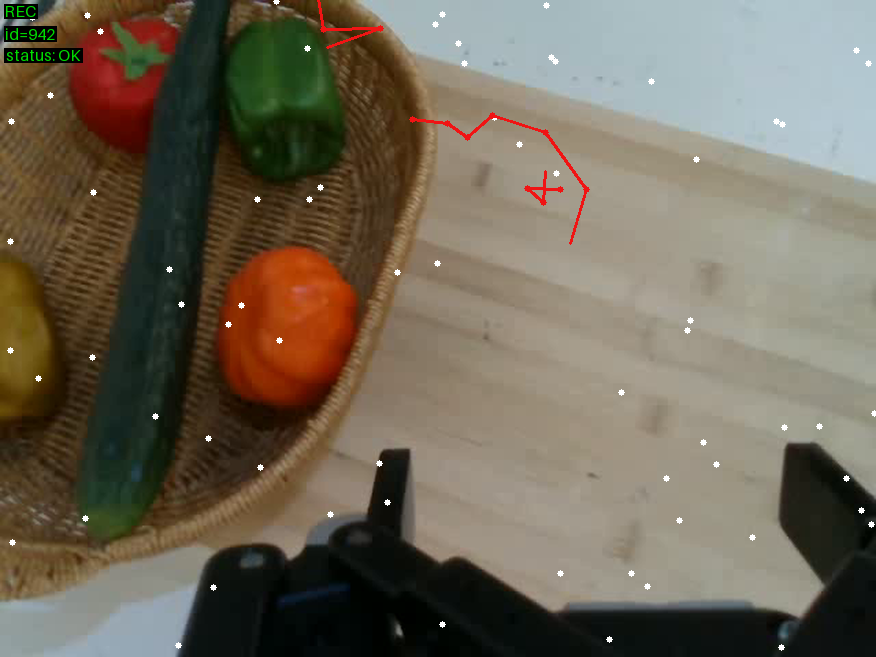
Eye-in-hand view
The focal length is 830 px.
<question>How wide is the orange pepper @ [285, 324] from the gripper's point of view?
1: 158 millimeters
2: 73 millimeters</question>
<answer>2</answer>
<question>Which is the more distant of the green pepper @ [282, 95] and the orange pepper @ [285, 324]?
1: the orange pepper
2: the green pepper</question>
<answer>2</answer>
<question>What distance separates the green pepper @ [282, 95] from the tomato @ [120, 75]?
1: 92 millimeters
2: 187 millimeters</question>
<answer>1</answer>
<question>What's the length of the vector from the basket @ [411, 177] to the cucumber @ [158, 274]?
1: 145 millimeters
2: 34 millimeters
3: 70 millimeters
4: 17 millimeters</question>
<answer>1</answer>
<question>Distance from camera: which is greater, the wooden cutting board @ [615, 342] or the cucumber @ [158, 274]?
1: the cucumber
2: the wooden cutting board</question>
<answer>2</answer>
